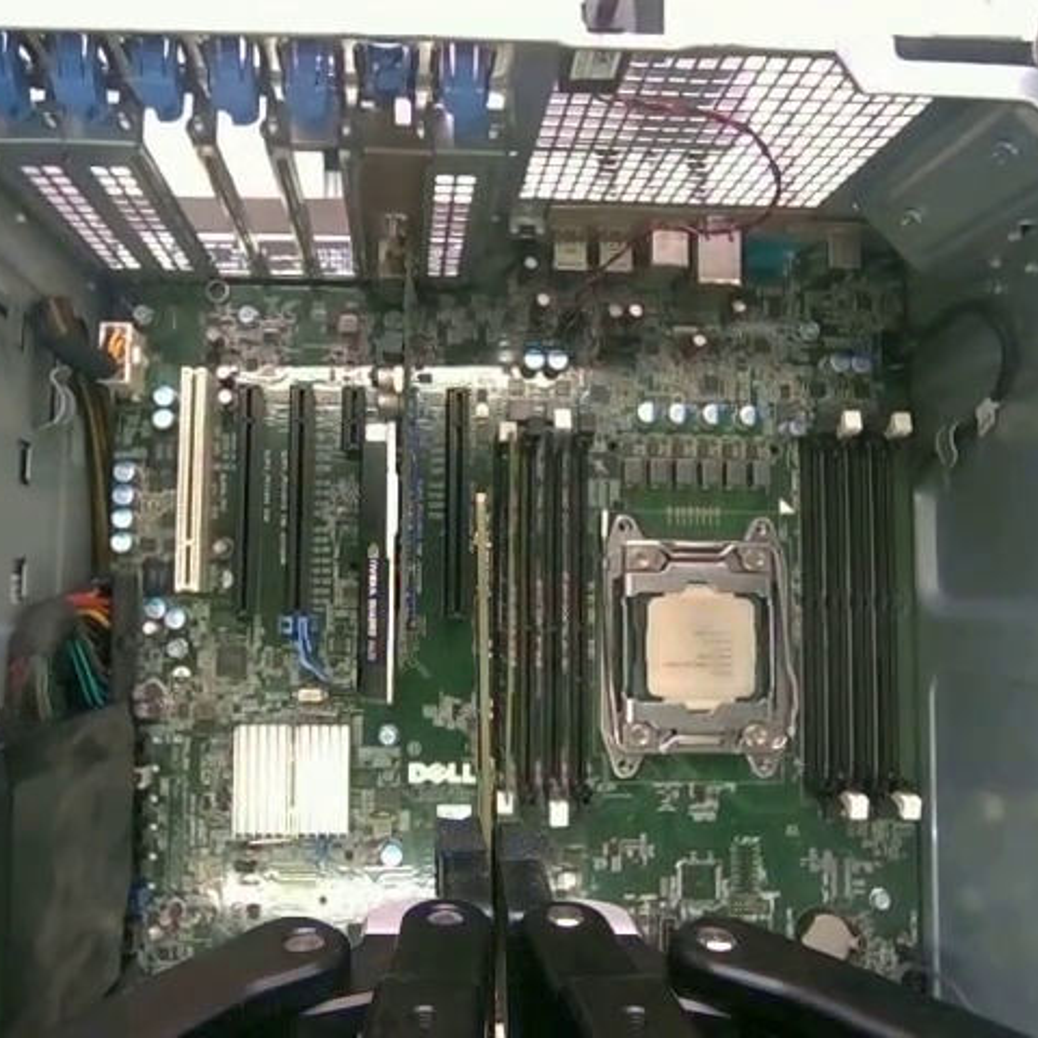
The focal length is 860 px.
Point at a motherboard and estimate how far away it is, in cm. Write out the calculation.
Pixel: (539, 550)
Opposite edges: (137, 633), (909, 611)
Span in pixels = sqrt((909 - 137)**2 + (633 - 611)**2) = 772 px
Actual span ~ 30.5 cm
Depth = focal length * actual span / span in pixels = 860 * 30.5 / 772 = 34.0 cm
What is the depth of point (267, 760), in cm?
32.2
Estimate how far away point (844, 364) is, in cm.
34.3
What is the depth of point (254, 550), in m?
0.333
